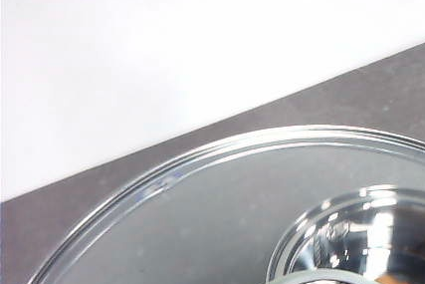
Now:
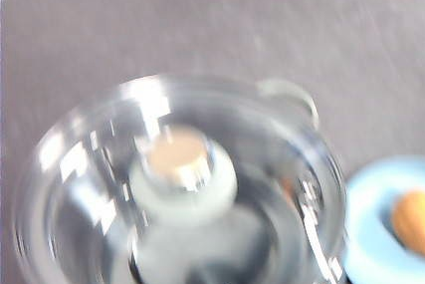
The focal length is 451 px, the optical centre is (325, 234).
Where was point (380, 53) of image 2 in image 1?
out of view
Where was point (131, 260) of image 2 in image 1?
out of view
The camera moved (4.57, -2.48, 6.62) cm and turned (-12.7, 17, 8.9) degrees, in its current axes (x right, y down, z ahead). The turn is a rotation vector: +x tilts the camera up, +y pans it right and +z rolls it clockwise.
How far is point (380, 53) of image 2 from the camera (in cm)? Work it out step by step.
Same point in image 1: out of view, so can't triangulate
Estimated depth: about 64.3 cm
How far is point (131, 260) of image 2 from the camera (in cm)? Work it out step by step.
Same point in image 1: out of view, so can't triangulate
Estimated depth: about 42.8 cm
